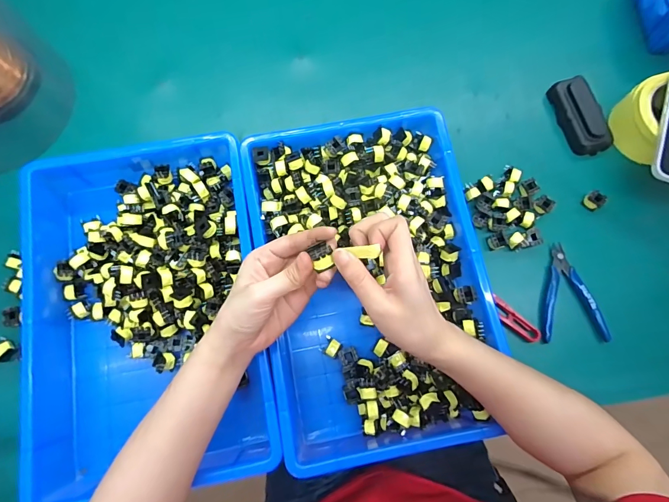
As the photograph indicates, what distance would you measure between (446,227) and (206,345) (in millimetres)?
290

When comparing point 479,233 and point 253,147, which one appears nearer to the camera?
point 253,147

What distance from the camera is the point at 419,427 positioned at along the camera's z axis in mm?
394

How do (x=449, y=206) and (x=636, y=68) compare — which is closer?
(x=449, y=206)

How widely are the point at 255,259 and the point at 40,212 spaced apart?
0.291 m

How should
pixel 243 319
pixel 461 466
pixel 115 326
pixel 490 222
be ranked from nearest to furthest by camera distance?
pixel 243 319, pixel 115 326, pixel 490 222, pixel 461 466

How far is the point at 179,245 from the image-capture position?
0.408 m

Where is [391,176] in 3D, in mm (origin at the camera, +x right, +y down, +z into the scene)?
(67, -88, 443)

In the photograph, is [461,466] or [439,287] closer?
[439,287]

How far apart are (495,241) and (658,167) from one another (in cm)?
19.8

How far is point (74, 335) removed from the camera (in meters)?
0.440

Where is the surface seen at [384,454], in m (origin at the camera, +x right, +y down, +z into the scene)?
(0.050, 0.200, 0.372)

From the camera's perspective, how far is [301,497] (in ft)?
1.686

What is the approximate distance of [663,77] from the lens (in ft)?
1.493

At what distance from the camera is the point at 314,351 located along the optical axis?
0.442 meters

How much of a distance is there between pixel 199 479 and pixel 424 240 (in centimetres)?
33.3

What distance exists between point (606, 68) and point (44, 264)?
807mm

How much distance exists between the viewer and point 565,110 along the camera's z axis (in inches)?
19.83

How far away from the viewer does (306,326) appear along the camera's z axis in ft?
1.499

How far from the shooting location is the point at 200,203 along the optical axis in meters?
0.466

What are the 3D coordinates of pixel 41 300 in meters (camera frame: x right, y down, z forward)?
(-0.318, 0.054, 0.411)

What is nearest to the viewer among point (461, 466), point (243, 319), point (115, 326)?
point (243, 319)

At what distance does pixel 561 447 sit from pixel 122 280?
1.493ft
